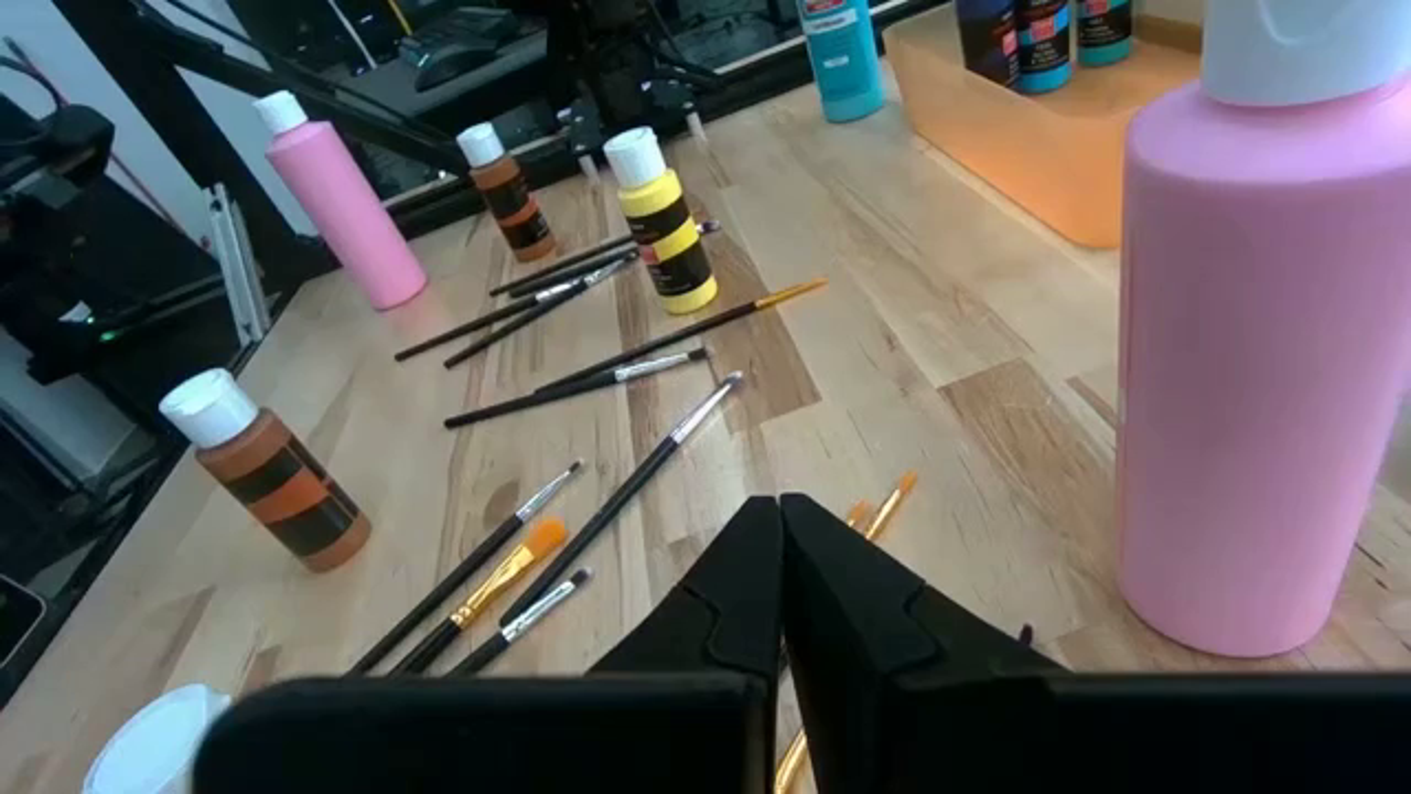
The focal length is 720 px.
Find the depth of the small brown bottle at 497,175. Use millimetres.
Approximately 511 millimetres.
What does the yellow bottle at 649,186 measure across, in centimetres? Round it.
Approximately 3 centimetres.
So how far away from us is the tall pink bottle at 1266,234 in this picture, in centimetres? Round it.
Approximately 12 centimetres.
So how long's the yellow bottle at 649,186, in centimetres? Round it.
Approximately 10 centimetres.
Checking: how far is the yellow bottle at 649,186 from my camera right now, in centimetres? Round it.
Approximately 37 centimetres.
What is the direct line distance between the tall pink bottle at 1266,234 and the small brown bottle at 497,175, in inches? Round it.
Approximately 19 inches.
